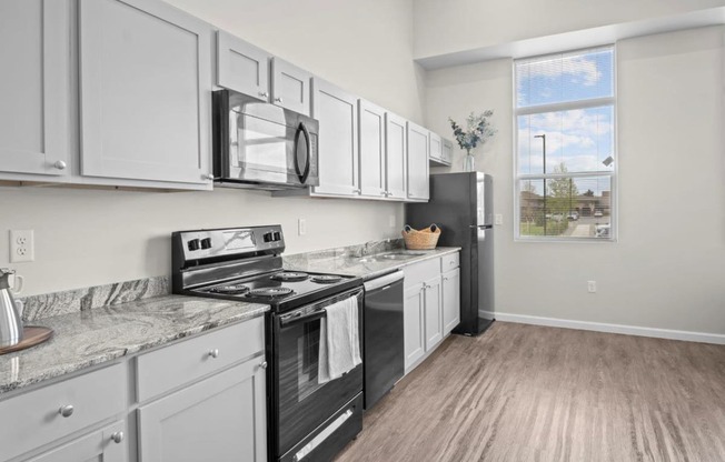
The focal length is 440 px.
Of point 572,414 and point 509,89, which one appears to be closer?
point 572,414

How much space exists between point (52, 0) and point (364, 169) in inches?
84.0

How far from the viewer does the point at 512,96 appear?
4.93 metres

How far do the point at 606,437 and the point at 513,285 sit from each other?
259 centimetres

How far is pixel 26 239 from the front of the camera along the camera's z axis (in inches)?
61.6

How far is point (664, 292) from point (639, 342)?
1.89ft

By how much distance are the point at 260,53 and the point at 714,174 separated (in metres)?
4.27

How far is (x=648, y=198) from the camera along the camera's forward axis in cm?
434

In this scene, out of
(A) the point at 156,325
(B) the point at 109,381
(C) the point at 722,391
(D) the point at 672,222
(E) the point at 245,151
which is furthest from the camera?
(D) the point at 672,222

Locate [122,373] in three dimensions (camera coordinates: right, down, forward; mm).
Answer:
(-679, 405, 1239)

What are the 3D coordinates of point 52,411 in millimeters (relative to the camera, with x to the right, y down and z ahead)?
(-753, 440, 1063)

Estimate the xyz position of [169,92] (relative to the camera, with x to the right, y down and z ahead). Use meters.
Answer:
(-0.76, -0.54, 1.72)

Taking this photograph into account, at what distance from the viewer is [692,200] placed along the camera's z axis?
4.17 m

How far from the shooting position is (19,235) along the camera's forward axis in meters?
1.55

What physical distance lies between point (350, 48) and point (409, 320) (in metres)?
2.30

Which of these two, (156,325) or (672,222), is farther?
(672,222)

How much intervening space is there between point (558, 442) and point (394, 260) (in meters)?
1.55

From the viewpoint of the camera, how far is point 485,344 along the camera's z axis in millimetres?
4152

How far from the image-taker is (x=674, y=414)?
2.69 m

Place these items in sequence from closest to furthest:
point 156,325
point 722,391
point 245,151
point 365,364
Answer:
point 156,325 → point 245,151 → point 365,364 → point 722,391

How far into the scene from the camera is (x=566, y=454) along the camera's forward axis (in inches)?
89.3

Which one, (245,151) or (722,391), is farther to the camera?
(722,391)

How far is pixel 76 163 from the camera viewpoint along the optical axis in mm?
1406
